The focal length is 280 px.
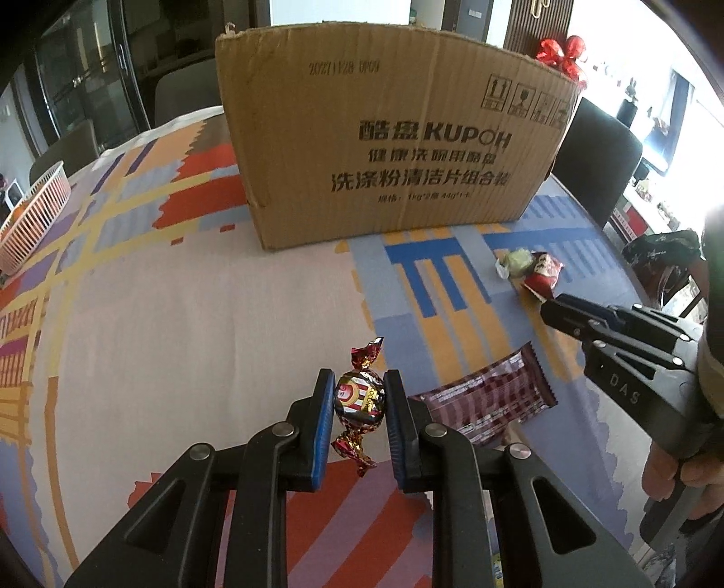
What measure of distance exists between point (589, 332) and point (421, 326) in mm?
106

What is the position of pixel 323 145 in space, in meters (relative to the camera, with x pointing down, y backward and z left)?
(-0.085, -0.128, 0.018)

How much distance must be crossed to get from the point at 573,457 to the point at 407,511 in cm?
11.7

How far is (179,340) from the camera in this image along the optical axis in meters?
0.156

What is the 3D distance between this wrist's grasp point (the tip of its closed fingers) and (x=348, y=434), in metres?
0.031

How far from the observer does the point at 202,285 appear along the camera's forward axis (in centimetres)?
17.8

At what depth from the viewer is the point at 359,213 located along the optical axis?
17.9 cm

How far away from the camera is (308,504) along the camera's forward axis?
115 mm

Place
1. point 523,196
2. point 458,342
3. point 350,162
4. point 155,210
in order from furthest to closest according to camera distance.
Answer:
point 155,210, point 523,196, point 458,342, point 350,162

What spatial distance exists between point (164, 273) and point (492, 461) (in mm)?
239

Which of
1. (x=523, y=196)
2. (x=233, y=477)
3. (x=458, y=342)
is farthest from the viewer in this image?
(x=523, y=196)

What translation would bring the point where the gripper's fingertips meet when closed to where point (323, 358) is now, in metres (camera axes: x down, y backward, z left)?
(-0.006, -0.025, 0.020)

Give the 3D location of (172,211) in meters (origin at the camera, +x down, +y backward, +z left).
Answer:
(-0.097, -0.222, 0.188)

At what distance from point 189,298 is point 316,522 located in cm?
16.5

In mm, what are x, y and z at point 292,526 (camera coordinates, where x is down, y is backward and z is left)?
(112, -107, 34)

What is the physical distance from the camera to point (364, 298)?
0.581ft

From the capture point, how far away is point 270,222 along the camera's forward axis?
0.166 meters

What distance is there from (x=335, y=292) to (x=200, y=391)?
0.106 meters

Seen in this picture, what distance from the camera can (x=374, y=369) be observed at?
15.3 cm

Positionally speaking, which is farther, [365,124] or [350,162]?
[350,162]

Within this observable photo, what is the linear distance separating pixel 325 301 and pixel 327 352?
0.114 feet

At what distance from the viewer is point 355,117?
0.383 feet

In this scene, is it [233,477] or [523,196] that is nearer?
[233,477]

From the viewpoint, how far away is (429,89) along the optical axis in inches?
4.18

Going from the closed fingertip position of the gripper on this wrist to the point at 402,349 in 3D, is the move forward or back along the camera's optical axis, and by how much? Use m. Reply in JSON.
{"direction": "forward", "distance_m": 0.030}

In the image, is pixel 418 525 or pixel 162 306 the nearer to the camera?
pixel 418 525

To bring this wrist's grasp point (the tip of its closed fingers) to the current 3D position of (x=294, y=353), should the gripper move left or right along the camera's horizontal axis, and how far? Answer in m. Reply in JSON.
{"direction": "left", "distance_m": 0.037}
